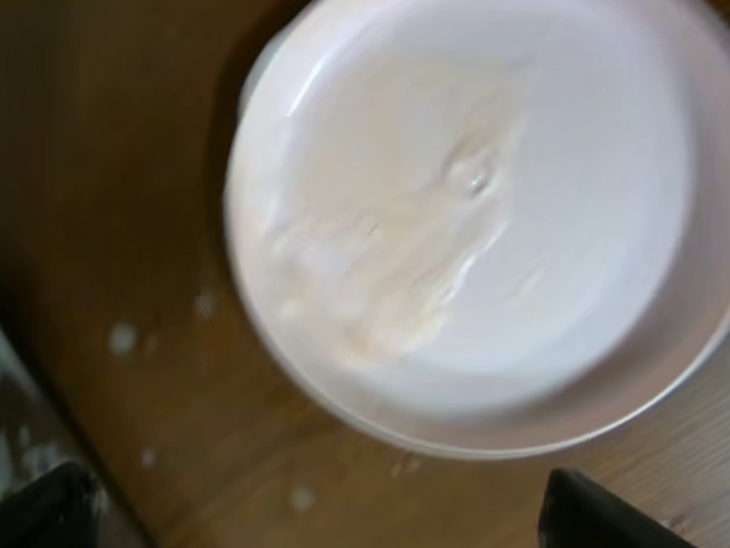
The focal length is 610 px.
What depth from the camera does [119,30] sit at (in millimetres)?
277

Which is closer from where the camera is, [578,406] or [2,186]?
[578,406]

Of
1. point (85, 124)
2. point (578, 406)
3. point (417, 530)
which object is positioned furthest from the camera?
point (85, 124)

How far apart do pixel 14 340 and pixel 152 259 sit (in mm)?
85

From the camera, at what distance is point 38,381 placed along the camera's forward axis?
281 mm

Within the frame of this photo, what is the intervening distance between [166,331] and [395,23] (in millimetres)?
165

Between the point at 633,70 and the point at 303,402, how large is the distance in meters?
0.183

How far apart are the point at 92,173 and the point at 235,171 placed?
0.290 ft

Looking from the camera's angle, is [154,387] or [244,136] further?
[154,387]

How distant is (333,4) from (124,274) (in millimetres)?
151

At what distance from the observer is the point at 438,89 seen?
241 millimetres

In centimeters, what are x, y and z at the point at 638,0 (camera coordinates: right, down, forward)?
(9.6, -9.6, 22.2)

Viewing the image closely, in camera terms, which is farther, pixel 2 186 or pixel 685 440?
pixel 2 186

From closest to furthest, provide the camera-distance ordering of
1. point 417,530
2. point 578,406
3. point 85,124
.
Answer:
point 578,406, point 417,530, point 85,124

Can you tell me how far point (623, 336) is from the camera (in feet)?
0.760

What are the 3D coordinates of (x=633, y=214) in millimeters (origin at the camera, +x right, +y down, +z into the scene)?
(98, -22, 232)

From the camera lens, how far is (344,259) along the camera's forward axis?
0.815 feet

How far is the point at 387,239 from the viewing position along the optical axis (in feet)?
0.805

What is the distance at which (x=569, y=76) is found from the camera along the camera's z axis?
0.763ft

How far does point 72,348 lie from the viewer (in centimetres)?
28.2

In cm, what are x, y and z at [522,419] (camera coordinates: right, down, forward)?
(5.9, 5.5, 23.6)

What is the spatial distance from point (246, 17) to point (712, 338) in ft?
0.733

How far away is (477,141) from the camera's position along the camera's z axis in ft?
0.784
